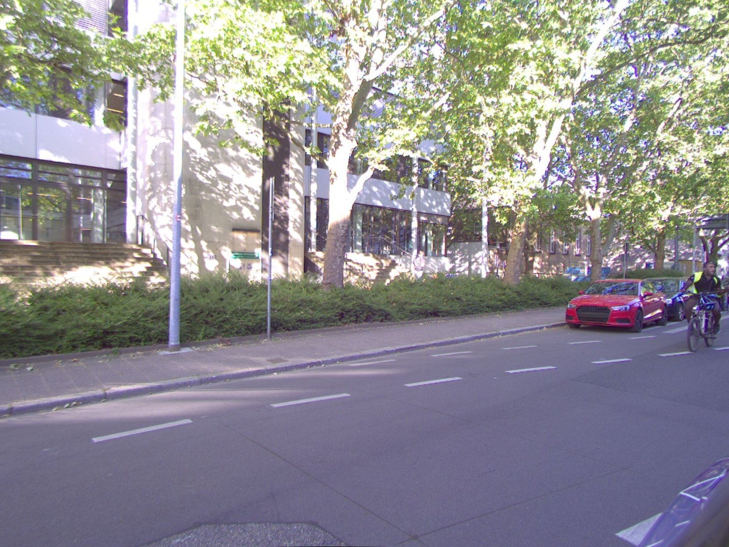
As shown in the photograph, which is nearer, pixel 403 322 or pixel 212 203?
pixel 403 322

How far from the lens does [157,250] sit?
16.0m

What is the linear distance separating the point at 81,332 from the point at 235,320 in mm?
2767

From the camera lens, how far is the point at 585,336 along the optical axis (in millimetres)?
11410

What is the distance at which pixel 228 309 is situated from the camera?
9.16 metres

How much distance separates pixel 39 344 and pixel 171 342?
1956 millimetres

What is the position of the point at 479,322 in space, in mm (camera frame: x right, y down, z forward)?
(3242, 1327, 13141)

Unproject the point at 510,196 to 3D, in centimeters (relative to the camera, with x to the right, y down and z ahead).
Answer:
(474, -241, 1513)

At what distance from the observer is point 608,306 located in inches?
499

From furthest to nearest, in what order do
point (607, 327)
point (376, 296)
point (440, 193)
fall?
point (440, 193) > point (607, 327) > point (376, 296)

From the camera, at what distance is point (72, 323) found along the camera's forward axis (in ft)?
23.5

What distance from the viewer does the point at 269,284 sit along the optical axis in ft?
37.0

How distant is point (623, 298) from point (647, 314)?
98cm

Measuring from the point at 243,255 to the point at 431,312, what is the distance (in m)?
8.20

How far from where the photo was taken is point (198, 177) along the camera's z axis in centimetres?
1635

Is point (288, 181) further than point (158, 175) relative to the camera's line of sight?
Yes

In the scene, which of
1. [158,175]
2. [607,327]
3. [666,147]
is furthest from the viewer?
[666,147]

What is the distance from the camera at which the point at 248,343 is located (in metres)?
8.62

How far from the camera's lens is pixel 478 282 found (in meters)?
16.6

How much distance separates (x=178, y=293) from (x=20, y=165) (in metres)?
17.7

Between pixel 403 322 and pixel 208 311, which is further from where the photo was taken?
pixel 403 322

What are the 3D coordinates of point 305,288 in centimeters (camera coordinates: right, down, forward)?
(-145, 36, 1110)

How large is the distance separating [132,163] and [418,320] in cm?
1141
